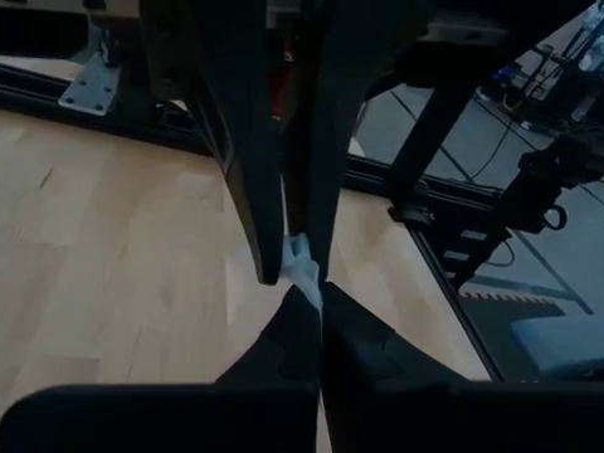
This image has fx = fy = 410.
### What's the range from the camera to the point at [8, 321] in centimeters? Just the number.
25.4

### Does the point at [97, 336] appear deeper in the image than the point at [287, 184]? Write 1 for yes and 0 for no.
1

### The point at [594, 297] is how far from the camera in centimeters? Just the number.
247.0

